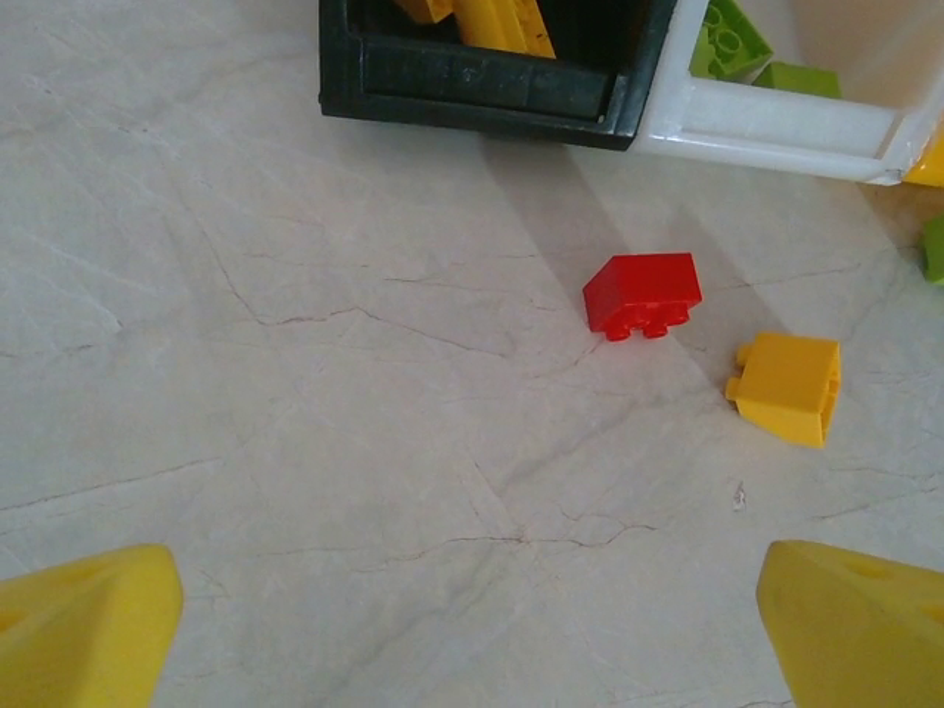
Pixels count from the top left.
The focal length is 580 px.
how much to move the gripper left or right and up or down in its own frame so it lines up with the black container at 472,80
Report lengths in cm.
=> It's 0.3 centimeters to the right and 7.0 centimeters up.
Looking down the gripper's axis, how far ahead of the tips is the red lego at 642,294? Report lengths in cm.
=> Approximately 12.5 centimeters.
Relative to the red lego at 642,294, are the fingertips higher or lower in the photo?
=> The fingertips are lower in the photo.
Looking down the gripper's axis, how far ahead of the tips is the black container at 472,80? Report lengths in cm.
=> Approximately 16.5 centimeters.
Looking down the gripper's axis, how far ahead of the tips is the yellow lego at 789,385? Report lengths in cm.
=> Approximately 11.8 centimeters.
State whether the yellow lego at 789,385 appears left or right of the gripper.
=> Right!
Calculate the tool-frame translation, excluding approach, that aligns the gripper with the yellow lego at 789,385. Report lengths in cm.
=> To center the yellow lego at 789,385 on the tool axis, the gripper moves 12.0 centimeters to the right and 3.1 centimeters down.
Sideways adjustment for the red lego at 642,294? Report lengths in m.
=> 0.063 meters to the right, approximately.
